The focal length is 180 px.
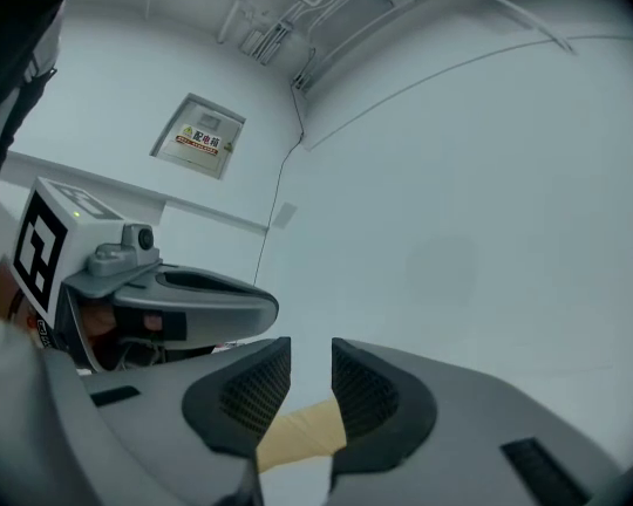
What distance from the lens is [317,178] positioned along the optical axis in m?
1.095

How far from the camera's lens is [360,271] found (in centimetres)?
71.1

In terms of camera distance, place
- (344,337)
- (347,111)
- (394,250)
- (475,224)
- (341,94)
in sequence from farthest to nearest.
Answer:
(341,94)
(347,111)
(344,337)
(394,250)
(475,224)

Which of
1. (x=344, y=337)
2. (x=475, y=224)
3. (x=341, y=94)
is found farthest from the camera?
(x=341, y=94)

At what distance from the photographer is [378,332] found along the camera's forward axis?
591mm

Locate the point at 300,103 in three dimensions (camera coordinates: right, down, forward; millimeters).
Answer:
(-148, -1495, 1452)

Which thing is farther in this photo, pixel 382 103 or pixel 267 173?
pixel 267 173

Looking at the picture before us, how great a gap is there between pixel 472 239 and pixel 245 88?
183.1cm

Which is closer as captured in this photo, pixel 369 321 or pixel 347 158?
pixel 369 321

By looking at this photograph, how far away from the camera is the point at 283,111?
4.324 feet

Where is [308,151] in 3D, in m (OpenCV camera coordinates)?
(-0.055, -0.785, 1.258)

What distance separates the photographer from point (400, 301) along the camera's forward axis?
1.847ft

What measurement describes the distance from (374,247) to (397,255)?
10.7 cm

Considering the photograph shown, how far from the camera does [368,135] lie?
2.721 feet

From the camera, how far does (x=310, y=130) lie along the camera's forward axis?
52.33 inches

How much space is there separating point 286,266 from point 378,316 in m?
0.673

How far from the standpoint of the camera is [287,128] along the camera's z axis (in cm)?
133.9

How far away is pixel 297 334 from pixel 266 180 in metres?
1.033

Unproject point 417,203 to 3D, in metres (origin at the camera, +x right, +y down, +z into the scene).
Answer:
(0.369, -0.179, 0.585)

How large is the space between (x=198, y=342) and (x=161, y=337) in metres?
0.021

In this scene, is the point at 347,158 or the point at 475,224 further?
the point at 347,158

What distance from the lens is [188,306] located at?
7.8cm

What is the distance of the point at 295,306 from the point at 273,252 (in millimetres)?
444
